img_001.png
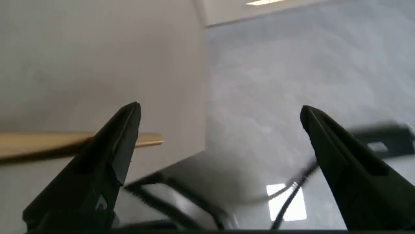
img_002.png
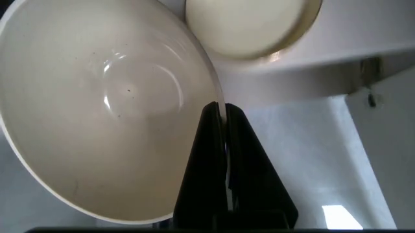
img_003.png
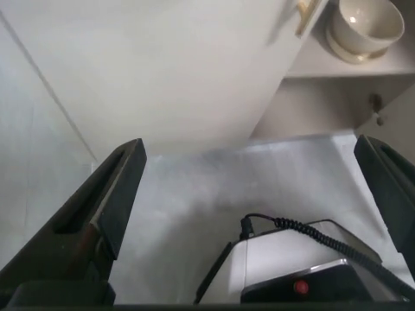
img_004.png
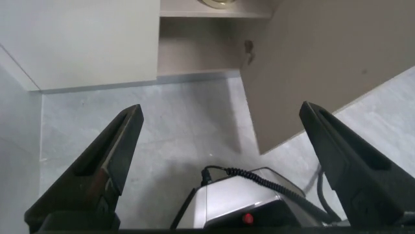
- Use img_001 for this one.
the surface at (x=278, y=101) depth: 72 cm
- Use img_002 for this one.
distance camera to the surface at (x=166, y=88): 16 cm
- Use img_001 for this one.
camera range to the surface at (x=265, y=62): 75 cm
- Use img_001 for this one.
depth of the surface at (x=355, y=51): 71 cm
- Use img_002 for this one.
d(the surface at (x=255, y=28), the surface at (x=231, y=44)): 3 cm
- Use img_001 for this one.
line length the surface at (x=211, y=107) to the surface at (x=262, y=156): 24 cm
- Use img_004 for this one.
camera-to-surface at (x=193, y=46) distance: 89 cm
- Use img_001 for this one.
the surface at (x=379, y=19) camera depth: 71 cm
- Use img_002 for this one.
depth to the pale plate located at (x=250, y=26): 24 cm
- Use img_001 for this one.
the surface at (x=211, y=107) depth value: 76 cm
